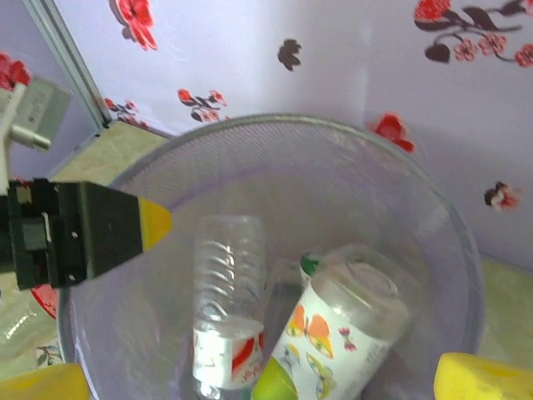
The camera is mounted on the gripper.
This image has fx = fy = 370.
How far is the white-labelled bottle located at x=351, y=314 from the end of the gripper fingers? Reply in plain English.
The gap is 0.173 metres.

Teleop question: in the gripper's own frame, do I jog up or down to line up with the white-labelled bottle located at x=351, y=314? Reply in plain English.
Move the gripper down.

